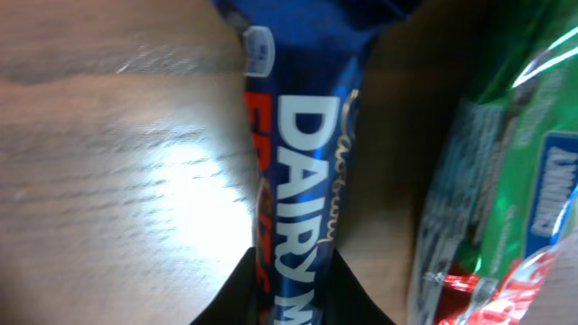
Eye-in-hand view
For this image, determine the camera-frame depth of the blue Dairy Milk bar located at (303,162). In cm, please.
~5.6 cm.

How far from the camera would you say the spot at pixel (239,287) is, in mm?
~70 mm.

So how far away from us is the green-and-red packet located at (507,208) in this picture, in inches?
~2.4 in.

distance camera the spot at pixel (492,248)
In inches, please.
~2.5 in.

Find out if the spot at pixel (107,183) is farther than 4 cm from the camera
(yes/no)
Yes.

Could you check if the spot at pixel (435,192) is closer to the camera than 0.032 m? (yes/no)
No.

